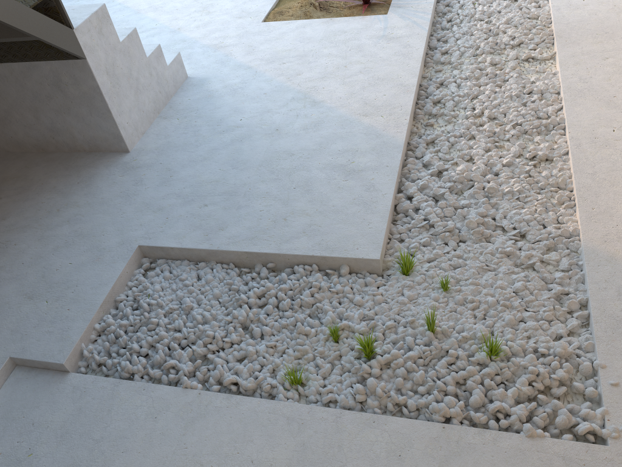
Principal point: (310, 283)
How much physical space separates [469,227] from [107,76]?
7.05ft

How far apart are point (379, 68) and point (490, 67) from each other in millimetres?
705

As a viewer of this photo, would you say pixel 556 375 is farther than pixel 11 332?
No

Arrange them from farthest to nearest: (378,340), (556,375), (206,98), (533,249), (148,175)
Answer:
(206,98)
(148,175)
(533,249)
(378,340)
(556,375)

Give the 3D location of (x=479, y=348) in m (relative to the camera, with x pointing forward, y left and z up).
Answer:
(2.04, -0.64, -0.24)

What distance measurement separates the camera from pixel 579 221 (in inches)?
93.7

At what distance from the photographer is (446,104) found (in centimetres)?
327

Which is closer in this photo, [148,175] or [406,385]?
[406,385]

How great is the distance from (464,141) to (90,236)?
80.7 inches

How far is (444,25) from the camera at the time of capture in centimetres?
396

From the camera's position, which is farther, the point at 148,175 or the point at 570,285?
the point at 148,175

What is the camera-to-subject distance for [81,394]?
7.04 feet

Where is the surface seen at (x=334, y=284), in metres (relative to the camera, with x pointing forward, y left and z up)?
(2.35, -0.10, 0.00)

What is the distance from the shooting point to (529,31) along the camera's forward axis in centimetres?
373

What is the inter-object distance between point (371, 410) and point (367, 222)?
0.92m

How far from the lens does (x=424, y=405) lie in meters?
1.91

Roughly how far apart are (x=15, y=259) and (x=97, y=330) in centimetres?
73

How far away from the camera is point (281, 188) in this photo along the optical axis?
277 cm

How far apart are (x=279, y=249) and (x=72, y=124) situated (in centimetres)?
167

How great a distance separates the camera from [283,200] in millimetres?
2704

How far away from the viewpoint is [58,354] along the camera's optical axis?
87.7 inches

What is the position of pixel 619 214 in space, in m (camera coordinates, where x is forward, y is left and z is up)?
(2.37, -1.36, 0.31)

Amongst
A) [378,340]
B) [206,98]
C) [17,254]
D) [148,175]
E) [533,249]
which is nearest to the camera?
[378,340]
